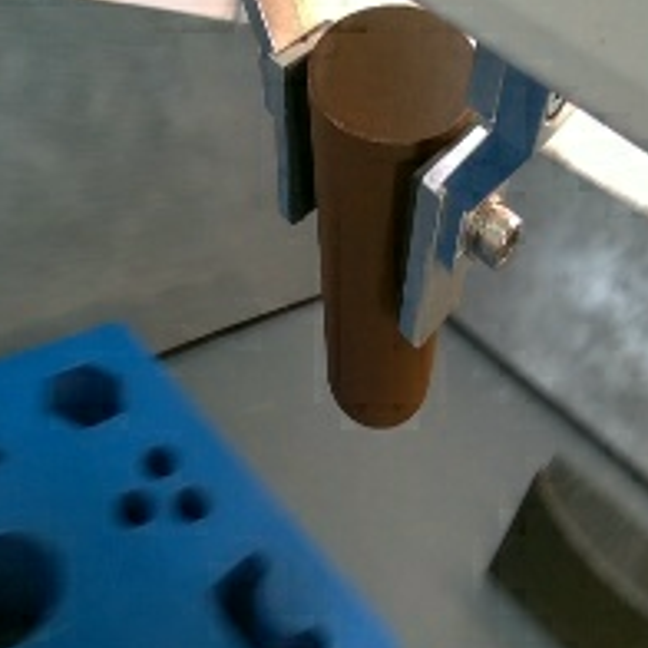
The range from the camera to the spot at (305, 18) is 132 millimetres.
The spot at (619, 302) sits 541 millimetres from the camera.
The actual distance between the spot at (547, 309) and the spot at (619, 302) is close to 73 millimetres.
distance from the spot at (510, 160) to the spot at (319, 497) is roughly 281 millimetres
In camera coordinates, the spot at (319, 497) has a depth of 355 millimetres.
